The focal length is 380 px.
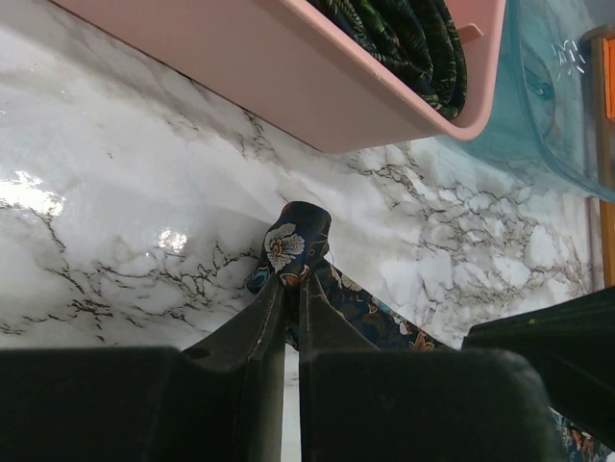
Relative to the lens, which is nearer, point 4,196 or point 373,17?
point 4,196

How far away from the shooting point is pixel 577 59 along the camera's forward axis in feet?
1.53

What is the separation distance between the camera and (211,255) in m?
0.17

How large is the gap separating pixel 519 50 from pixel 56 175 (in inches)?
8.77

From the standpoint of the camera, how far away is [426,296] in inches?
10.70

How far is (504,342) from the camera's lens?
175mm

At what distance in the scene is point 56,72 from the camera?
0.456ft

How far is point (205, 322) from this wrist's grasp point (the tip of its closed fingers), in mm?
52

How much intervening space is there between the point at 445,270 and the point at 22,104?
0.27 m

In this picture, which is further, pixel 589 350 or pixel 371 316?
pixel 371 316

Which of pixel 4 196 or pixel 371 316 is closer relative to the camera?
pixel 4 196

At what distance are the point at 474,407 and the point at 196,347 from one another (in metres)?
0.06

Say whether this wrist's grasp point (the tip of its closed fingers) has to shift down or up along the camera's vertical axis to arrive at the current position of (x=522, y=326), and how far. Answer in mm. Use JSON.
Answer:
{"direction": "down", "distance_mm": 23}

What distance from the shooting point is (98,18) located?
139 mm

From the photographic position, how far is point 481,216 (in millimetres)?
324

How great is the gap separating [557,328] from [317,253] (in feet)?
0.36

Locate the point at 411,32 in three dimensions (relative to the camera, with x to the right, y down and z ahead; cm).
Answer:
(4.4, -8.7, 16.0)

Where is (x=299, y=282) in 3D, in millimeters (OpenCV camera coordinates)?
(-4, 16, 129)

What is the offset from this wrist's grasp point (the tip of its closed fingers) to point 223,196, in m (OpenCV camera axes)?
(-0.035, -0.037, 0.029)

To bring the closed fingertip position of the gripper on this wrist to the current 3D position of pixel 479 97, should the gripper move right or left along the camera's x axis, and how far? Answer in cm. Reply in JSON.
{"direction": "right", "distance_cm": 8.0}

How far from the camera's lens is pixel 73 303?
14.0 centimetres

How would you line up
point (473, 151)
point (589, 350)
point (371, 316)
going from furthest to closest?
1. point (473, 151)
2. point (371, 316)
3. point (589, 350)

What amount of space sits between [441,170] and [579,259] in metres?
0.31

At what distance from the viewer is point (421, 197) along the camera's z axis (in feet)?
0.89

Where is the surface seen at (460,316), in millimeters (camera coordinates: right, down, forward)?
(120, 64, 300)

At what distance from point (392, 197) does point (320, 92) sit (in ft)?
0.39

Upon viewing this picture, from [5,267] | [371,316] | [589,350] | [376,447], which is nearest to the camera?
[376,447]
